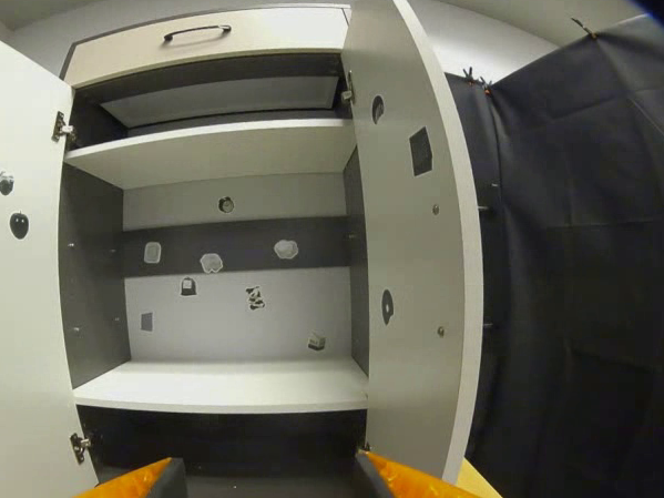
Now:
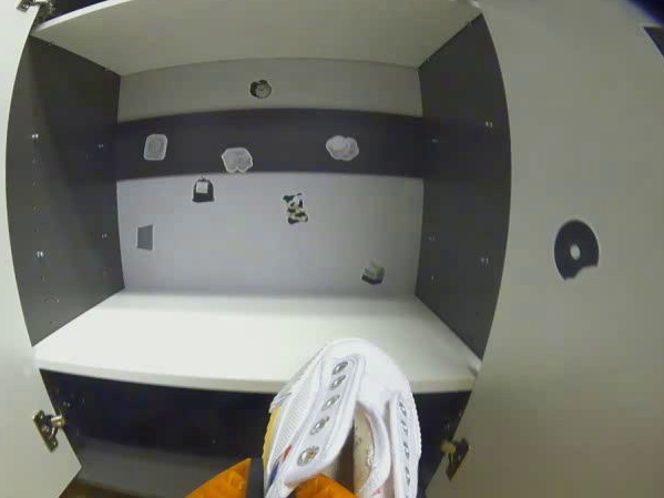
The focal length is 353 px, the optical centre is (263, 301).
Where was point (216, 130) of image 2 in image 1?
[196, 239]
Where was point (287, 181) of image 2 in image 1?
[248, 277]
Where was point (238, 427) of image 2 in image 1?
[212, 455]
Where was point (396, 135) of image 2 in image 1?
[326, 235]
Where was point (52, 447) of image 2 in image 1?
[80, 461]
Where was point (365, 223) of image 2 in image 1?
[308, 305]
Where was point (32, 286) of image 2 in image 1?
[72, 350]
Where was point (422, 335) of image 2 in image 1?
[345, 380]
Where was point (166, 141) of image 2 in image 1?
[160, 248]
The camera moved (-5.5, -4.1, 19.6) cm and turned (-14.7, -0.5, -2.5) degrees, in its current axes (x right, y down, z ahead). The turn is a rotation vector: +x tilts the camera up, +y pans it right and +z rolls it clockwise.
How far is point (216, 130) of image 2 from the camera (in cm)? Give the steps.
Match in image 1: (196, 239)
Lens distortion: too large to triangulate
Depth by eye ≈ 49.0 cm
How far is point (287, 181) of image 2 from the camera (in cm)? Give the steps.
Match in image 1: (248, 277)
Lens distortion: too large to triangulate
Depth by eye ≈ 51.2 cm
